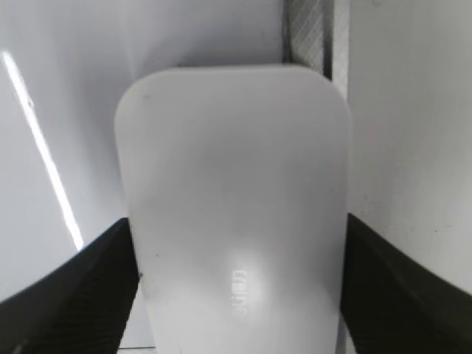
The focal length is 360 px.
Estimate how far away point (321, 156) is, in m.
0.094
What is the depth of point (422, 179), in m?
0.150
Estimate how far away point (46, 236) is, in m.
0.162
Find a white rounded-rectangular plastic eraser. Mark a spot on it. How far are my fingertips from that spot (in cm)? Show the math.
Where the fingertips would meet: at (234, 239), depth ~ 12.1 cm
White rounded-rectangular plastic eraser: at (232, 214), depth ~ 10.0 cm
Ahead = object depth - fingertip depth = 10.0 - 12.1 = -2.1 cm
Right of the fingertips ~ 0.0 cm
Down from the fingertips ~ -1.1 cm
Distance = sqrt(ahead**2 + right**2 + down**2) = sqrt((-2.1)**2 + 0.0**2 + (-1.1)**2) = 2.4 cm
